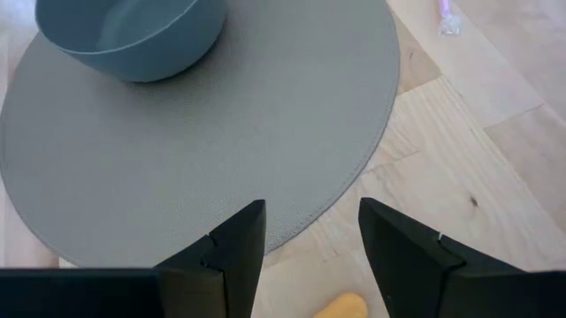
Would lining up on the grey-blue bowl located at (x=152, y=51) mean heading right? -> nope
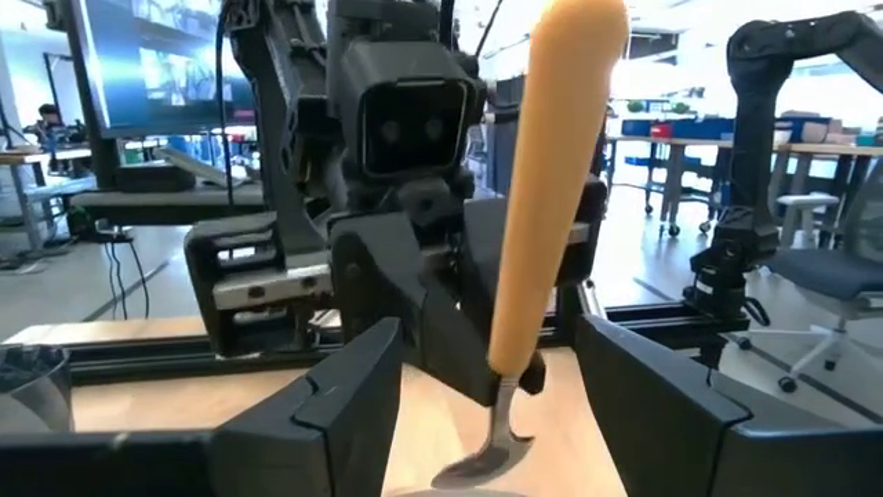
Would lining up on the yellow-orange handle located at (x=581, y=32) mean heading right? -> yep
